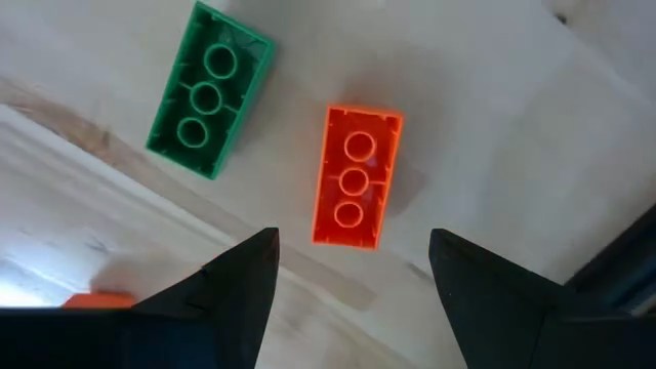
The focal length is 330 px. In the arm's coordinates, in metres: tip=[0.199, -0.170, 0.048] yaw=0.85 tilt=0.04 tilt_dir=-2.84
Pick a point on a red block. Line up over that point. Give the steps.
Red block: at (356, 177)
Spot straight below the gripper: (356, 198)
Error right in the image: about 0.000 m
Error up in the image: about 0.009 m
Image right, in the arm's axes = (cos(yaw), sin(yaw)) = (cos(0.85), sin(0.85)) = (0.660, 0.751)
Image up, in the arm's axes = (-sin(yaw), cos(yaw)) = (-0.751, 0.660)
Move = error right * image right + error up * image up = 0.000 * (0.660, 0.751) + 0.009 * (-0.751, 0.660) = (-0.007, 0.006) m
Goal = tip + move = (0.199, -0.170) + (-0.007, 0.006) = (0.192, -0.164) m
Length of the move = sqrt((-0.007)^2 + 0.006^2) = 0.009 m
Lined up before moving (within 0.02 m)? 0.009 < 0.02, so yes
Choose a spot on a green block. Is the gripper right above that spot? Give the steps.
Green block: at (210, 90)
Spot straight below the gripper: (356, 198)
Error right in the image: about -0.063 m
Error up in the image: about 0.048 m
Image right, in the arm's axes = (cos(yaw), sin(yaw)) = (cos(0.85), sin(0.85)) = (0.660, 0.751)
Image up, in the arm's axes = (-sin(yaw), cos(yaw)) = (-0.751, 0.660)
Move = error right * image right + error up * image up = -0.063 * (0.660, 0.751) + 0.048 * (-0.751, 0.660) = (-0.078, -0.016) m
Goal = tip + move = (0.199, -0.170) + (-0.078, -0.016) = (0.121, -0.186) m
Length of the move = sqrt((-0.078)^2 + (-0.016)^2) = 0.080 m
Lined up (within 0.02 m)? 0.080 >= 0.02, so no
